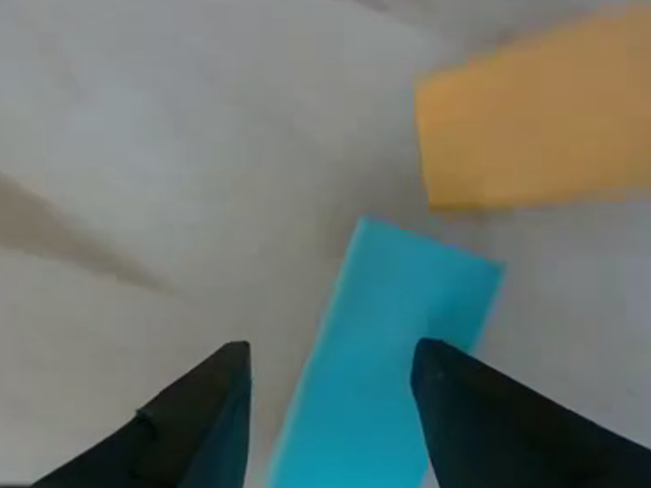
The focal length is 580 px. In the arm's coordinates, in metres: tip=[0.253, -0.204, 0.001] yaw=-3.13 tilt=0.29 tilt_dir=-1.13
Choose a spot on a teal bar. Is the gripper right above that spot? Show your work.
Teal bar: at (379, 381)
Spot straight below the gripper: (343, 370)
Offset right in the picture ~ 0.006 m
Offset up in the picture ~ 0.000 m
Picture right, in the arm's axes = (cos(yaw), sin(yaw)) = (cos(-3.13), sin(-3.13)) = (-1.000, -0.012)
Picture up, in the arm's axes = (-sin(yaw), cos(yaw)) = (0.012, -1.000)
Move = offset right * picture right + offset up * picture up = 0.006 * (-1.000, -0.012) + 0.000 * (0.012, -1.000) = (-0.006, 0.000) m
Goal = tip + move = (0.253, -0.204) + (-0.006, 0.000) = (0.247, -0.204) m
Distance to move = sqrt((-0.006)**2 + 0.000**2) = 0.006 m
Lined up (within 0.02 m)? 0.006 < 0.02, so yes
